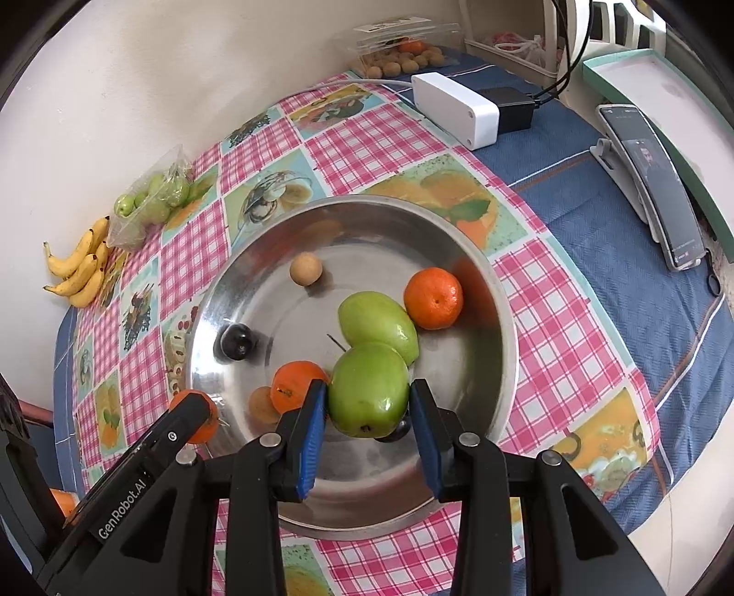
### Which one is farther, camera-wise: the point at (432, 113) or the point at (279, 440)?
The point at (432, 113).

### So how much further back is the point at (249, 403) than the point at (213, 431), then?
1.2 inches.

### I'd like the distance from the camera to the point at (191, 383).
7.3 inches.

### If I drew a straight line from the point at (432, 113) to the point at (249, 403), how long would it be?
12.8 inches.

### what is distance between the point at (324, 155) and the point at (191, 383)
10.3 inches.

